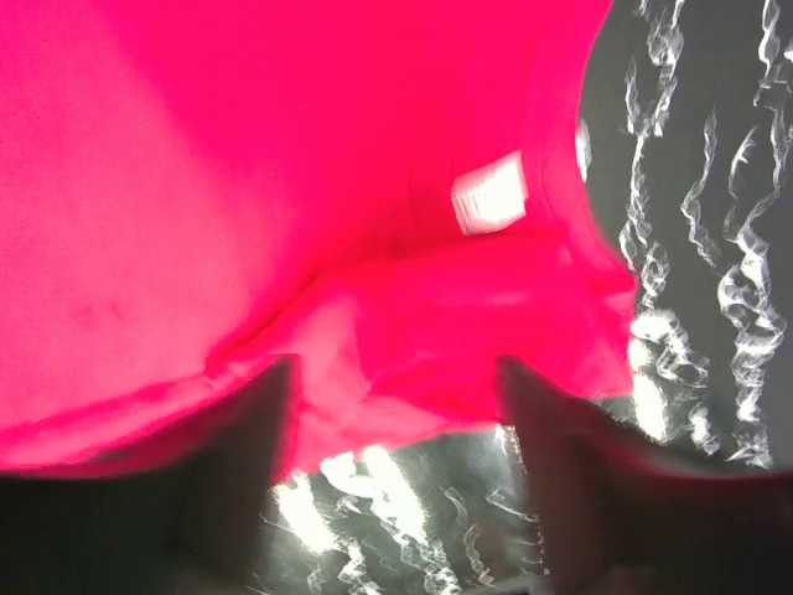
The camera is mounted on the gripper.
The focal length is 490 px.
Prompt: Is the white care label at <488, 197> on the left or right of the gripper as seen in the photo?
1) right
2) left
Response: 1) right

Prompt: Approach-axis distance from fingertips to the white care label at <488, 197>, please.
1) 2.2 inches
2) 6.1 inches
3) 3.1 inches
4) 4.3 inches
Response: 4) 4.3 inches

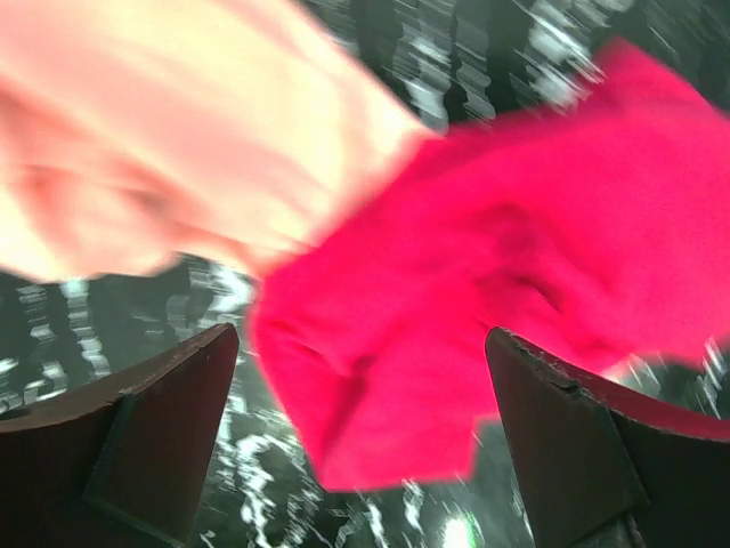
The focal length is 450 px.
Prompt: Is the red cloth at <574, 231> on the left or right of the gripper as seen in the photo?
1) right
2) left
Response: 1) right

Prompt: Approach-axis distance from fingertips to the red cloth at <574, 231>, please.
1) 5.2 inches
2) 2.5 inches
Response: 1) 5.2 inches

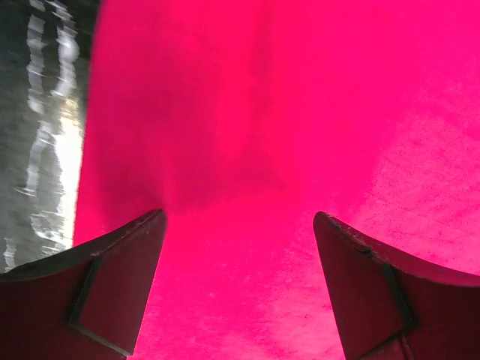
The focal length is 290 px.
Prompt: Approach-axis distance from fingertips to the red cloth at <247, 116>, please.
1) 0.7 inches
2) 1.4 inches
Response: 2) 1.4 inches

